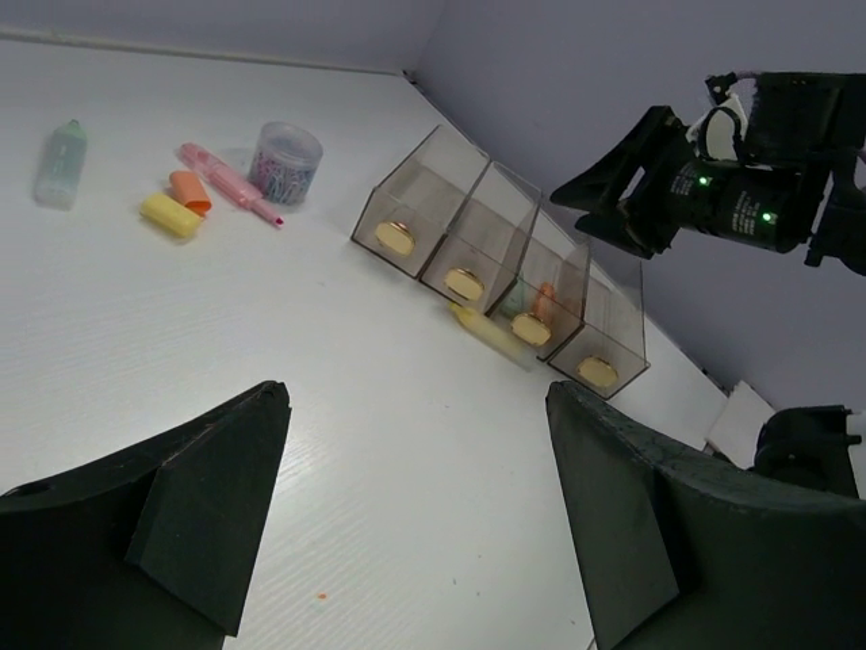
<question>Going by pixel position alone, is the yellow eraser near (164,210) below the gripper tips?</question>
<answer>Nope.</answer>
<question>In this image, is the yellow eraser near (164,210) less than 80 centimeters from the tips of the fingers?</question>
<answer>Yep.</answer>
